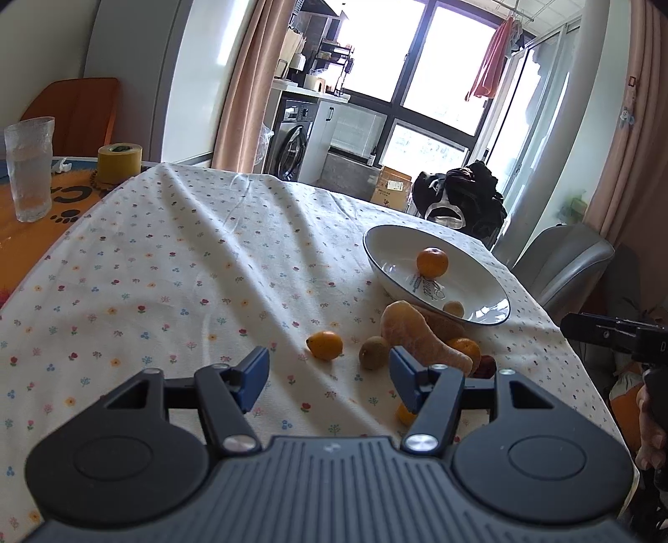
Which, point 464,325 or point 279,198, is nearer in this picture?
point 464,325

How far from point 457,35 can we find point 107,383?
317.1 centimetres

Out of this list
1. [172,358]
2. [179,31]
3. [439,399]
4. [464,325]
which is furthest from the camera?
[179,31]

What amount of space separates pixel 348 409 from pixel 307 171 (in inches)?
96.38

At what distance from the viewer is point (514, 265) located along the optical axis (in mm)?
1308

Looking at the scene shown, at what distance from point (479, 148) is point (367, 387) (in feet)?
9.203

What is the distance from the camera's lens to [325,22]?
216.8 centimetres

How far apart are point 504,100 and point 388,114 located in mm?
1115

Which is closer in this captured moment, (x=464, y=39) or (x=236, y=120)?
(x=236, y=120)

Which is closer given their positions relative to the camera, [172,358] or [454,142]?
[172,358]

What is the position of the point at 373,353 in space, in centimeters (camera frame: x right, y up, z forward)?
(3.5, -6.1, 24.5)

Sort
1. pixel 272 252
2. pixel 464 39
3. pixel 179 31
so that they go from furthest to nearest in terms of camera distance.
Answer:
pixel 464 39
pixel 179 31
pixel 272 252

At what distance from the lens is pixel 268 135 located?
1442 millimetres

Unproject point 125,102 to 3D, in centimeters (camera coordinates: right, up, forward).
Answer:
(-69.2, 59.6, 75.4)

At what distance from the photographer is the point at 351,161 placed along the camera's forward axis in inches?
109.30

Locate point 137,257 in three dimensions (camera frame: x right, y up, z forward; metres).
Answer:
(-0.196, 0.021, 0.272)

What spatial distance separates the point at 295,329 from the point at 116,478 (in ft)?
0.743

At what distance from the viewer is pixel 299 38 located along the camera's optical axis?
139.4cm

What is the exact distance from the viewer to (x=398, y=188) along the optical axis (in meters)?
2.513

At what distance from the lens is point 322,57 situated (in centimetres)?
233.7

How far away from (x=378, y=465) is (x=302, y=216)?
1.354 feet

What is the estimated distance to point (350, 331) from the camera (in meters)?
0.284

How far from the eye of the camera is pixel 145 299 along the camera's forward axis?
0.761 ft
